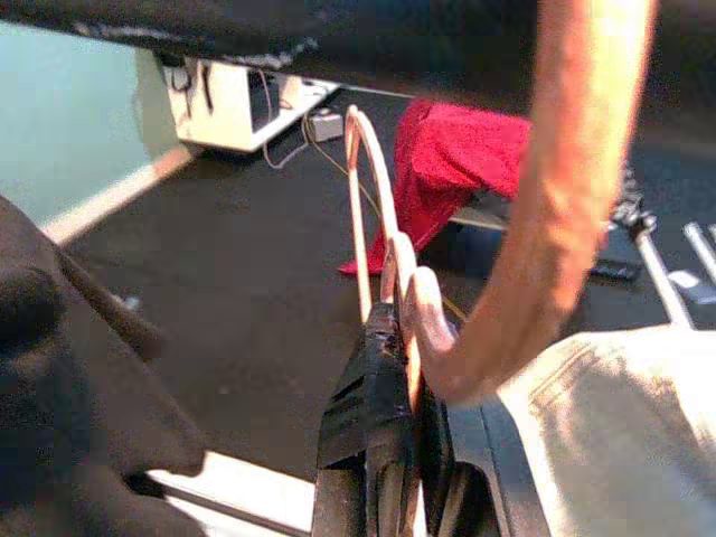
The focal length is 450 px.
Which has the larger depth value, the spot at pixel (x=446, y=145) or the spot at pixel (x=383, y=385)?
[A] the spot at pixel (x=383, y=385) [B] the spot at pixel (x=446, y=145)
B
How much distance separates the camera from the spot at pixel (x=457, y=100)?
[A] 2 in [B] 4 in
B
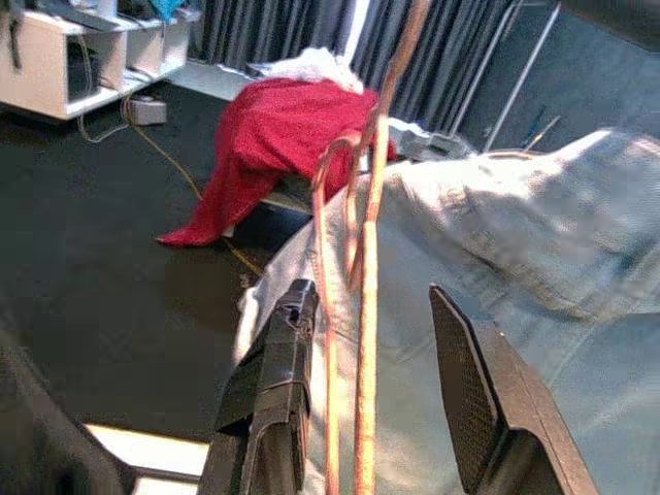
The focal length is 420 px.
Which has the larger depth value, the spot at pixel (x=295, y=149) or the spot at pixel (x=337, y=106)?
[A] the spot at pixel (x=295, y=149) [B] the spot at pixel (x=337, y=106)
B
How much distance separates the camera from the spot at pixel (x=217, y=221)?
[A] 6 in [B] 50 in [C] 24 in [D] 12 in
B
